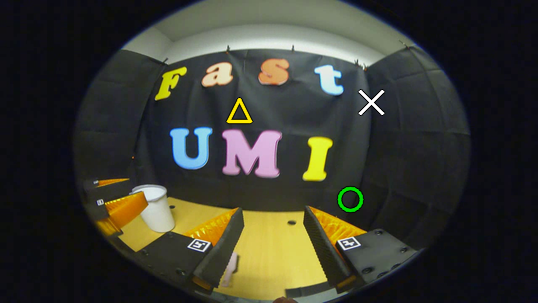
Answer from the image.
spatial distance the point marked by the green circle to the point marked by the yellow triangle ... 0.827 m
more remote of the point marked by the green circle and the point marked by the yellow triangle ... the point marked by the green circle
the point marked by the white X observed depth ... 0.561 m
